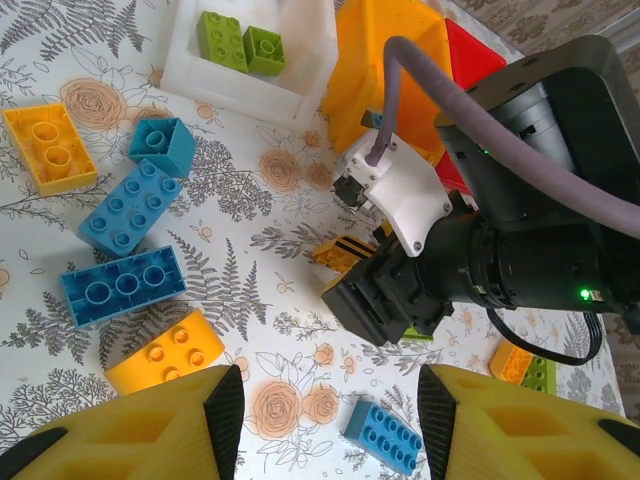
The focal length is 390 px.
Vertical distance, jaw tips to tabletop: 7.7 inches
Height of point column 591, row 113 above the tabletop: 9.1 inches
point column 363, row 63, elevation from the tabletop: 2.9 inches
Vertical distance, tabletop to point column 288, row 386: 0.0 inches
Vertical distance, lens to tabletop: 10.9 inches
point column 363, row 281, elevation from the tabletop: 3.4 inches
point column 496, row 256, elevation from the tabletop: 6.4 inches
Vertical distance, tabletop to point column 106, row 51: 0.0 inches
